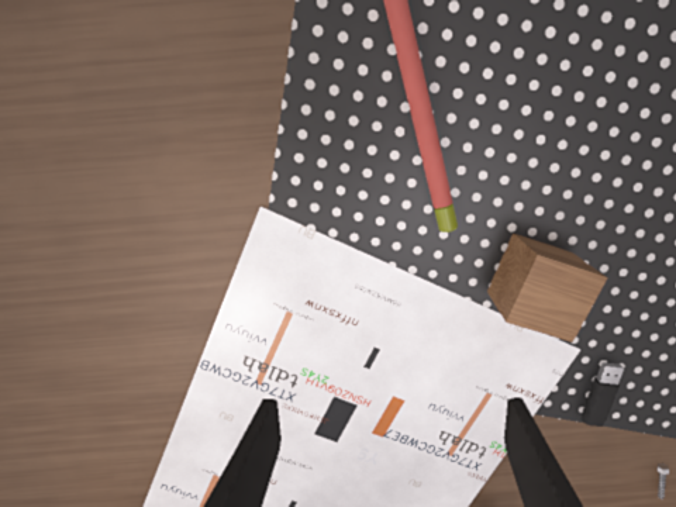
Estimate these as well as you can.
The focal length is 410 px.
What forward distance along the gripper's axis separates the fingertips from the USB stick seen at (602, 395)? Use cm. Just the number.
14.6

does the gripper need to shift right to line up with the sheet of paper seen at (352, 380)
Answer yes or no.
no

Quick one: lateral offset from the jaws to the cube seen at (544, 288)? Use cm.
7.4 right

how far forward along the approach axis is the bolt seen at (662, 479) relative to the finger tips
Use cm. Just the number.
15.5

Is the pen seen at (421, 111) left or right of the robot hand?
right

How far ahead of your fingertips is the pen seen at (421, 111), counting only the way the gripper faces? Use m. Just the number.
0.139

